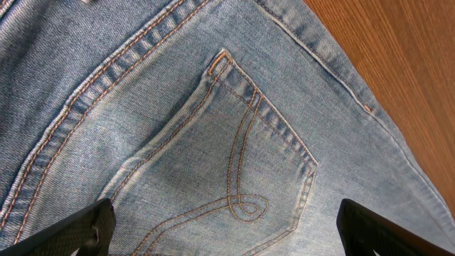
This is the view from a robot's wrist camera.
What's the camera depth reading for the denim at column 192, row 109 in centimetres? 12.8 cm.
Which way must you shift to be aligned with the denim at column 192, row 109: left or right? Left.
